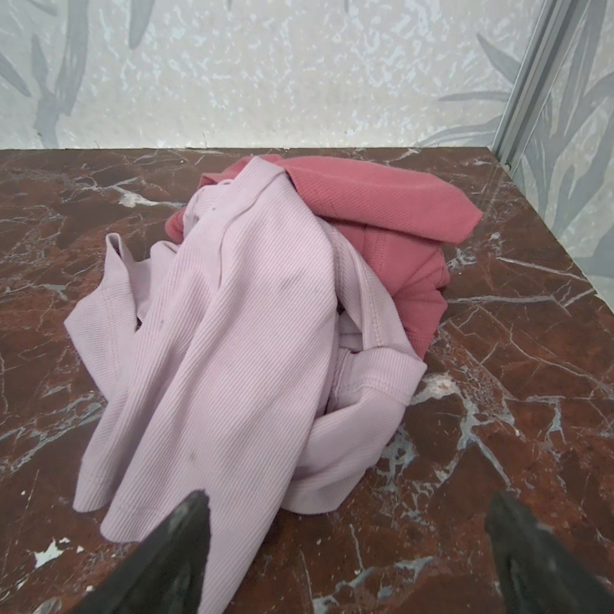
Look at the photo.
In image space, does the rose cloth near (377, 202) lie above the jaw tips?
Yes.

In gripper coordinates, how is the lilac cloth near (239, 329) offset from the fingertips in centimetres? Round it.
5 cm left, 0 cm up and 9 cm forward to get there.

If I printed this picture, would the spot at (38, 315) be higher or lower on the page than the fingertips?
In the picture, the spot at (38, 315) appears higher than the fingertips.

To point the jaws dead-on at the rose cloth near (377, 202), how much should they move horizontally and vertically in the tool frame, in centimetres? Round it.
To line the gripper up with the rose cloth near (377, 202) in its own frame, it should move 2 cm right and 5 cm up.

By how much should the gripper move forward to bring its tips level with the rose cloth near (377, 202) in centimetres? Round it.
15 cm from the fingertips.

